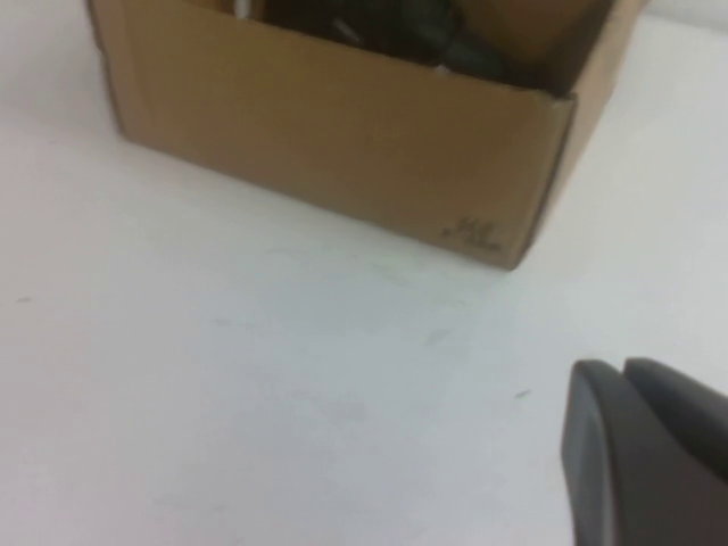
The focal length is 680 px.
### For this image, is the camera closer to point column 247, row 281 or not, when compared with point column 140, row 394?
No.

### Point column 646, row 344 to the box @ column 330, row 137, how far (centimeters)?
22.4 centimeters.

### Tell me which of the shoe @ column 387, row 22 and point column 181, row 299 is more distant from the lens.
The shoe @ column 387, row 22.

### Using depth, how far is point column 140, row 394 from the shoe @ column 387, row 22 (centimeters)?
31.1 centimeters.

